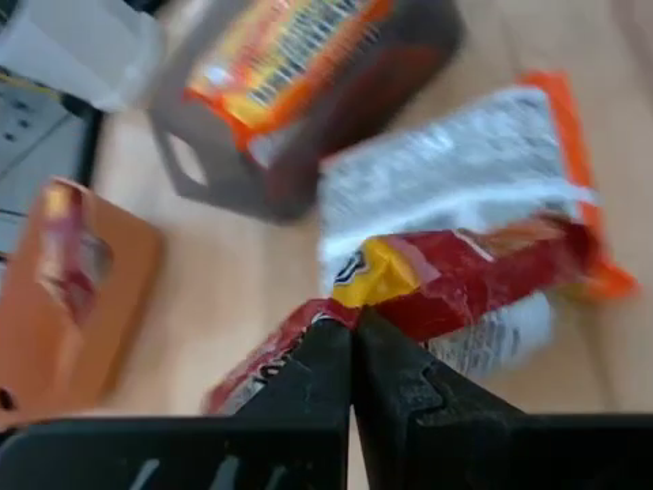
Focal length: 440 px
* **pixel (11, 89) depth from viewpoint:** 380.1 cm
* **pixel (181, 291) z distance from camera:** 36.5 cm
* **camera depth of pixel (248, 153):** 25.1 cm
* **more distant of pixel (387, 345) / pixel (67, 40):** pixel (67, 40)
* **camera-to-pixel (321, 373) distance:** 6.8 cm
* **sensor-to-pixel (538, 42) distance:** 23.3 cm
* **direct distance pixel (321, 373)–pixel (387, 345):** 1.7 cm
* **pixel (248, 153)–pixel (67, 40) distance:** 33.8 cm
